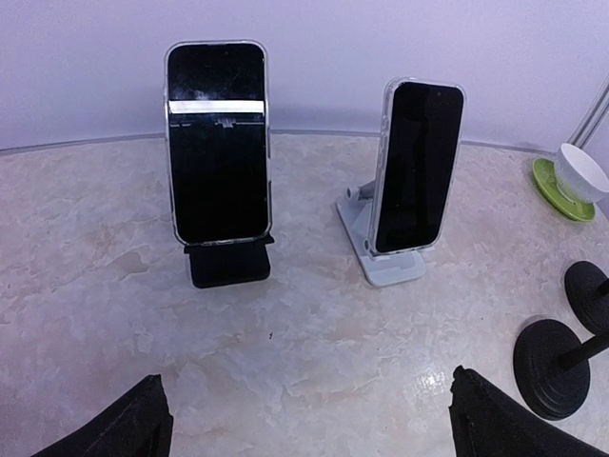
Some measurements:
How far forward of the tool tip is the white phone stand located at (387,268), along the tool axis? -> 7.9 inches
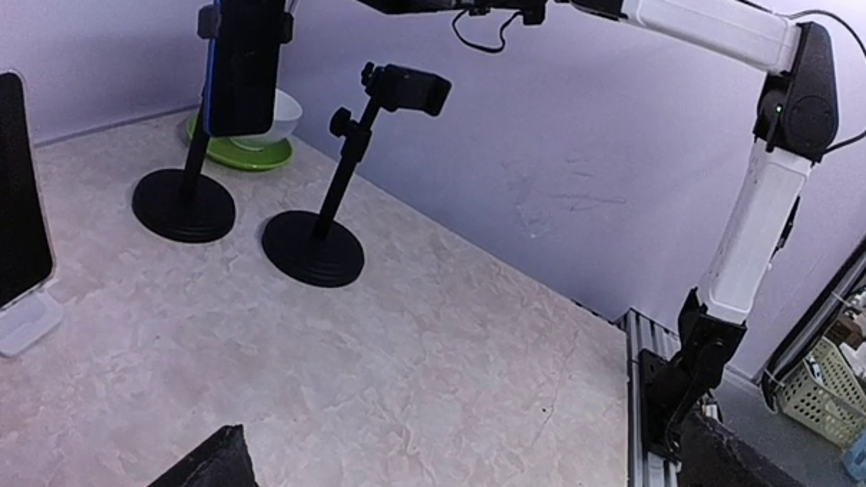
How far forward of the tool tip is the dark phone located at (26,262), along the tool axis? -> 5.9 inches
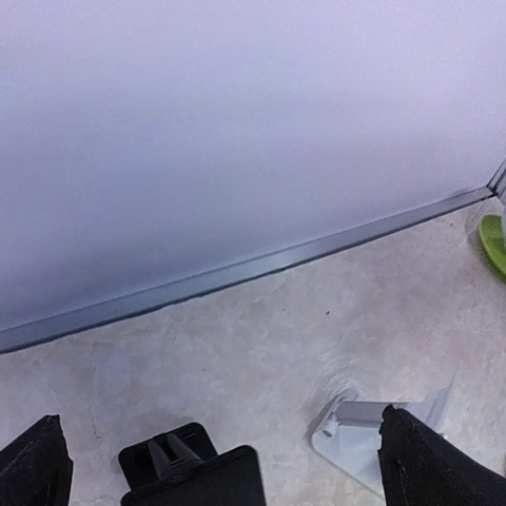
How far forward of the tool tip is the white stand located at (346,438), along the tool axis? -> 4.4 inches
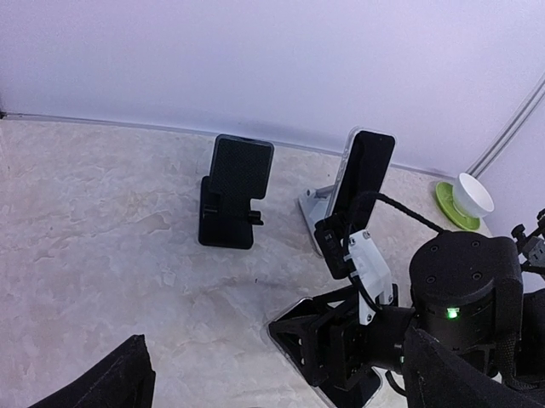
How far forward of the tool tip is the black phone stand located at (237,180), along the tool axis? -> 10.0 inches
